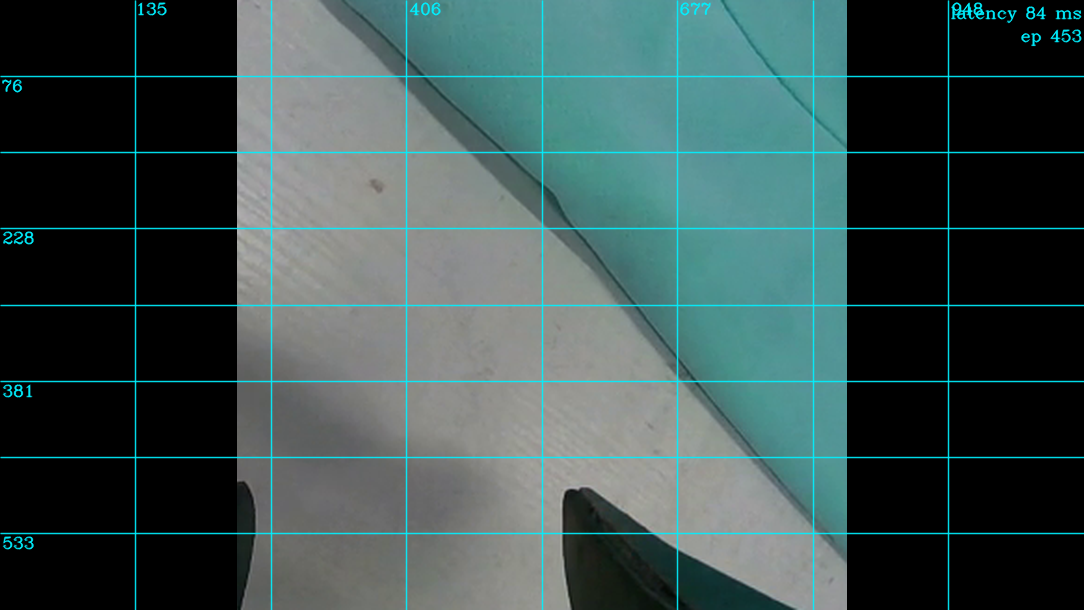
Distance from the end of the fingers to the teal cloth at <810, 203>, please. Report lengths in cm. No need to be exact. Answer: 15 cm.
